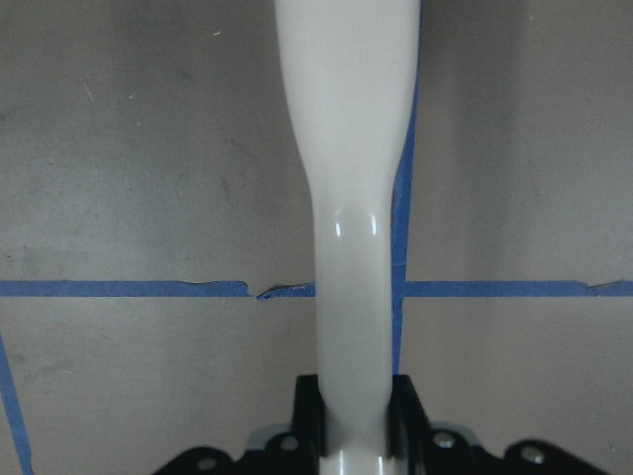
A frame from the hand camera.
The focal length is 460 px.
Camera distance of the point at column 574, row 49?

21.6 centimeters

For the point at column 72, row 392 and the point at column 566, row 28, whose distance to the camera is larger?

the point at column 72, row 392

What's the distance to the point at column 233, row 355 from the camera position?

27.6 centimeters

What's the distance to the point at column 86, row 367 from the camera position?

27.9 centimeters

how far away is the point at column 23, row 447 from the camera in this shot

30.1 centimeters

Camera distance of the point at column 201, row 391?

28.5 centimeters

